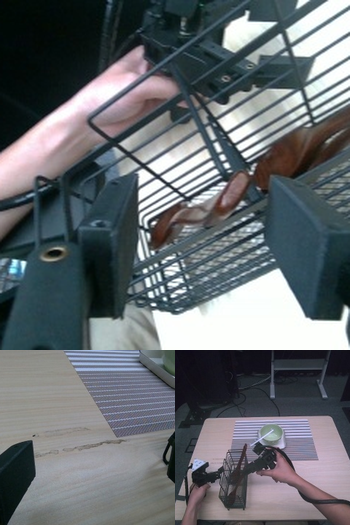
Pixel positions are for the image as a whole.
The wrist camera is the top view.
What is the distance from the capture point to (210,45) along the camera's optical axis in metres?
0.23

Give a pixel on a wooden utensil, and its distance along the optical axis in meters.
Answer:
[302, 142], 0.183 meters

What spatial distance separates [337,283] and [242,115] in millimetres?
248

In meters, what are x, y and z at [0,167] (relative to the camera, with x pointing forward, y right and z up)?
(0.304, -0.169, 0.008)

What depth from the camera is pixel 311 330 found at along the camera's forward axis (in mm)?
208

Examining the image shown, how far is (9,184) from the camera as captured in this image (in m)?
0.30

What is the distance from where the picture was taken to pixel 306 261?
0.246ft

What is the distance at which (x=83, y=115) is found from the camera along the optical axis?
10.96 inches

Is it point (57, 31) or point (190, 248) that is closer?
point (190, 248)

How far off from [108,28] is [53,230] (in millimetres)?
197

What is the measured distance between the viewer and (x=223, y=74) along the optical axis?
0.22m

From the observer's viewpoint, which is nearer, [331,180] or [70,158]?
[331,180]

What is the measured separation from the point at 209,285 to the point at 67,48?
0.98 m

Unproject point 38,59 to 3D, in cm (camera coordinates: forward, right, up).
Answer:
(100.5, -43.6, 37.1)

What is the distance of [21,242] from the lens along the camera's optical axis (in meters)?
0.33

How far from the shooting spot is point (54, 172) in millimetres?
311

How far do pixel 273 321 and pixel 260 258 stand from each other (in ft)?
0.15
